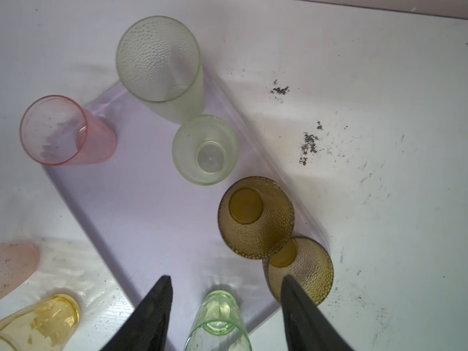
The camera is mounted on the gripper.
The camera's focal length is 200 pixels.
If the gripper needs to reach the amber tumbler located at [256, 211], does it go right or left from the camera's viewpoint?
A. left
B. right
B
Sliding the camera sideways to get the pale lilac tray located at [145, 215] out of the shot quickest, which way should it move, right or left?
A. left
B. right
B
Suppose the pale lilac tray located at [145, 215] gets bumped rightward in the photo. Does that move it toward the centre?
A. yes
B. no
A
